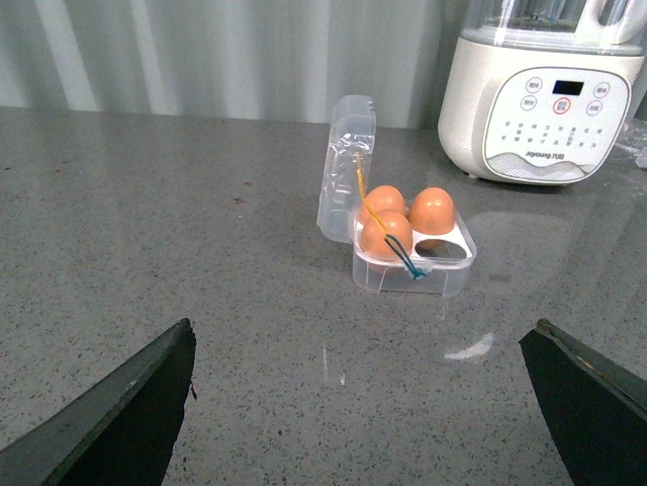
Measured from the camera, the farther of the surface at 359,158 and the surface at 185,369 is the surface at 359,158.
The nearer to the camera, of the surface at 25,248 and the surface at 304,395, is the surface at 304,395.
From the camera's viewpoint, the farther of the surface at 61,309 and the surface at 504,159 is the surface at 504,159.
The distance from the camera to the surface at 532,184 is 54.1 cm.
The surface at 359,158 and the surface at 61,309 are 24.5 cm apart.
